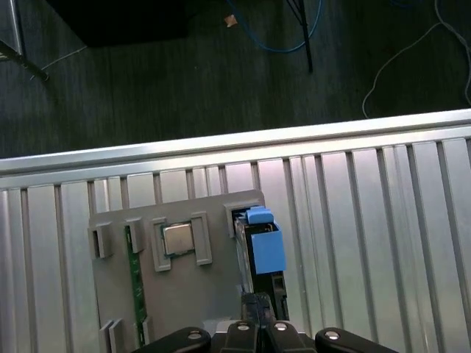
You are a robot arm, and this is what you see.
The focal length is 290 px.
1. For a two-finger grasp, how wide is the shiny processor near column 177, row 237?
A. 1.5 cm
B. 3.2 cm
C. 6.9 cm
B.
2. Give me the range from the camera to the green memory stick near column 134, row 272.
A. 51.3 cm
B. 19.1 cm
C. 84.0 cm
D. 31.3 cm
D.
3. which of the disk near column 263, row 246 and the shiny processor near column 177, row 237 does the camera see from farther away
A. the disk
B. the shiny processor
B.
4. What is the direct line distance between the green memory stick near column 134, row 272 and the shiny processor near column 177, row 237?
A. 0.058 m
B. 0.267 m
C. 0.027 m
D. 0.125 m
A.
